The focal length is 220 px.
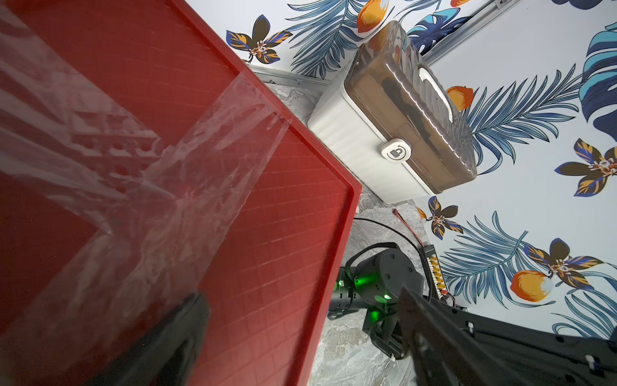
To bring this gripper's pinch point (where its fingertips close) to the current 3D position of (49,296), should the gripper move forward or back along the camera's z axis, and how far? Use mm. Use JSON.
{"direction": "back", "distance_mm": 18}

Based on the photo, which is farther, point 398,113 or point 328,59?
point 328,59

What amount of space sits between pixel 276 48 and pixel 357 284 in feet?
1.462

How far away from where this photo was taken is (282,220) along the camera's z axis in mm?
145

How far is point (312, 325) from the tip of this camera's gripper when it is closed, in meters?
0.049

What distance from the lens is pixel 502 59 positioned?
21.99 inches

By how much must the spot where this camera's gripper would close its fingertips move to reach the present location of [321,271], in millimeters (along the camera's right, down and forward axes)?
(12, 7, 54)

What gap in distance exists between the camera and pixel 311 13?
0.415 metres

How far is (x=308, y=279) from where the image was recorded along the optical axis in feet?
0.467

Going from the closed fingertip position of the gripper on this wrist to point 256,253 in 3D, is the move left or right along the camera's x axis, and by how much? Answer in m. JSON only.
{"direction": "left", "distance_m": 0.028}

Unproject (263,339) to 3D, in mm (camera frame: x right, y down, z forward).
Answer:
(-22, 78, 115)

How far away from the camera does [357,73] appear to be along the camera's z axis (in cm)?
38.1

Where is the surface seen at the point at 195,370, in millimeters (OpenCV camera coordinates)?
(-46, 75, 93)

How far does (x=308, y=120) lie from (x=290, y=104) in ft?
0.170

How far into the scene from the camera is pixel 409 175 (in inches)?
18.73

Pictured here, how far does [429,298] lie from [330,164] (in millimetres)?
233

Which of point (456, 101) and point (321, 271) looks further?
point (456, 101)

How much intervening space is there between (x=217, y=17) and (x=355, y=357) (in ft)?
1.973

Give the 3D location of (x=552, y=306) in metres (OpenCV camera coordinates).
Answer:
(0.639, 0.299, 0.555)

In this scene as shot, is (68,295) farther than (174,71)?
No

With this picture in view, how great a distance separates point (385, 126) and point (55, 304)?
44.4 centimetres

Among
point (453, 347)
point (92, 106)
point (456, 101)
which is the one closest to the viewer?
point (453, 347)

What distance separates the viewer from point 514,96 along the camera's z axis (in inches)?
21.88

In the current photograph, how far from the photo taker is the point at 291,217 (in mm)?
150

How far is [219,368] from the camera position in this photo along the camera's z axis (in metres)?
0.099

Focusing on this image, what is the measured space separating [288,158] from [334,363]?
0.361 metres

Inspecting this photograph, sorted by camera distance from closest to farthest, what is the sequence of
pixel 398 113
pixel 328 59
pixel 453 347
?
pixel 453 347 < pixel 398 113 < pixel 328 59
